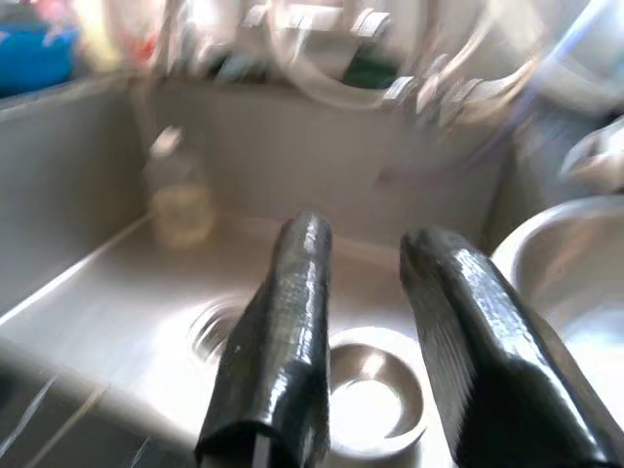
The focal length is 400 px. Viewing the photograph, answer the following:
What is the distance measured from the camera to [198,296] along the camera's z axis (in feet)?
1.693

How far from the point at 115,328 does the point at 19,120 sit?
26.1cm

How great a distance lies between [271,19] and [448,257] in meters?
0.467

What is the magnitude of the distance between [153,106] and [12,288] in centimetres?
30.7

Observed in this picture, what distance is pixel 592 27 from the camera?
37.2 centimetres

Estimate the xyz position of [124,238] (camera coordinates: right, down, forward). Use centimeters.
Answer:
(-29.4, 1.9, 61.4)

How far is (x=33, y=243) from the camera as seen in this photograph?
484 mm

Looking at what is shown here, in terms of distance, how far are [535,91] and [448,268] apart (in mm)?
395

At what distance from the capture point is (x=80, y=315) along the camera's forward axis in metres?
0.484

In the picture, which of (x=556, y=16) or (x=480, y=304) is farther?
(x=556, y=16)

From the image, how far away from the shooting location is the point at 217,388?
6.2 cm

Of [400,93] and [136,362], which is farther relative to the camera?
[136,362]

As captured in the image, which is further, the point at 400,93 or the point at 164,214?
the point at 164,214

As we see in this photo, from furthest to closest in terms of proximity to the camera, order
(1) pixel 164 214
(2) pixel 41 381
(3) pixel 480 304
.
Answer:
(1) pixel 164 214
(2) pixel 41 381
(3) pixel 480 304

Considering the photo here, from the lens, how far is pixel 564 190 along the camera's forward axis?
0.259 metres

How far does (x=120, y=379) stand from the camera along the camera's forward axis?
1.350ft

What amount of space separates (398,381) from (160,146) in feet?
1.354

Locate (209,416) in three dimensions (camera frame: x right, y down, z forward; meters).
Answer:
(-0.016, 0.031, 0.063)

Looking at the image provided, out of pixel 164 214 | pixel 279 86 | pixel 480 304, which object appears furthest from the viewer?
pixel 164 214

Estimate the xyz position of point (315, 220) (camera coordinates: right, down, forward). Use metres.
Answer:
(0.001, -0.001, 0.092)

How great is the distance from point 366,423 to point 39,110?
496 millimetres

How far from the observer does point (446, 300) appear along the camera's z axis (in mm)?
67

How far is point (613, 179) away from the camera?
24.2 centimetres
